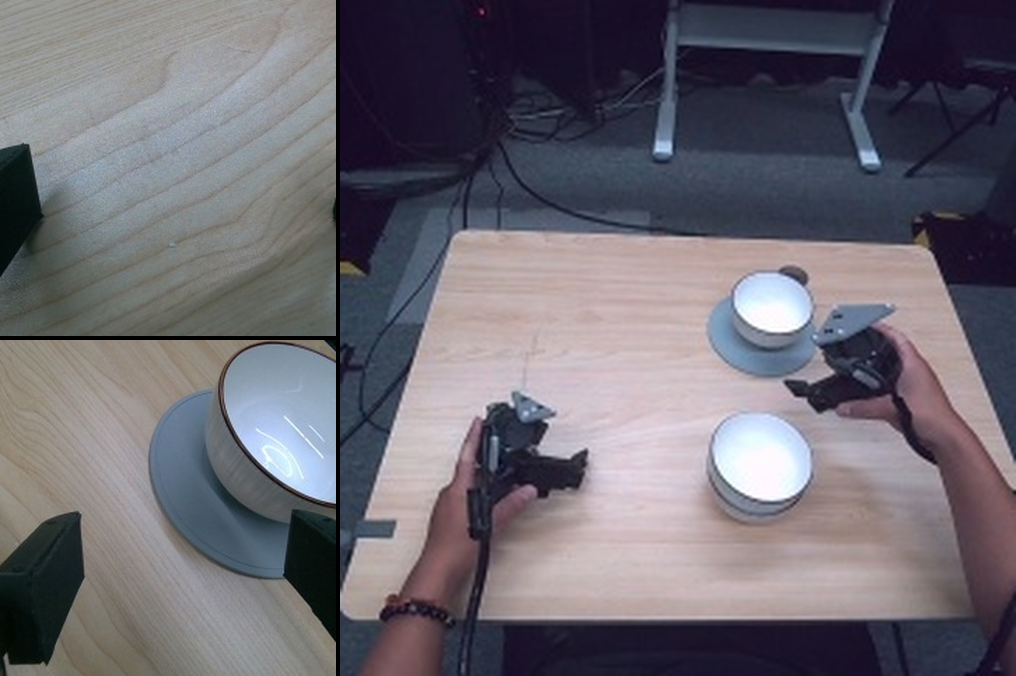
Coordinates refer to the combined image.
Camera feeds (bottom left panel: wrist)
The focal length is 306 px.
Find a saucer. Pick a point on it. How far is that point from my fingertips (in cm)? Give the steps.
Where the fingertips would meet: at (184, 525), depth ≈ 11.2 cm
Saucer: at (182, 483), depth ≈ 20.9 cm
Ahead = object depth - fingertip depth = 20.9 - 11.2 = 9.7 cm
Right of the fingertips ≈ 0.6 cm
Down from the fingertips ≈ -2.3 cm
Total distance = √(ahead² + right² + down²) = √(9.7² + 0.6² + (-2.3)²) = 10.0 cm
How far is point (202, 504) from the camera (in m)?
0.206
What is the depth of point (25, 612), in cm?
6.4
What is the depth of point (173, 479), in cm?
20.9
